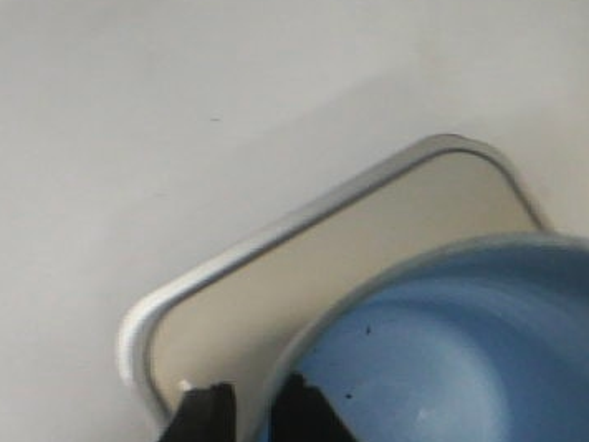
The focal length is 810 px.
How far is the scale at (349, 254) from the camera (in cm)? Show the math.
True size ≈ 13.9 cm
Edges: (149, 403), (497, 153)
Apparent size = √((497 − 149)² + (403 − 153)²) = 428 px
Distance from the camera = focal length × true size / apparent size = 810 × 13.9 / 428 = 26.3 cm
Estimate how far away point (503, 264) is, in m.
0.170
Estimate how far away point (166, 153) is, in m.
0.295
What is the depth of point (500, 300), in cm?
17.6
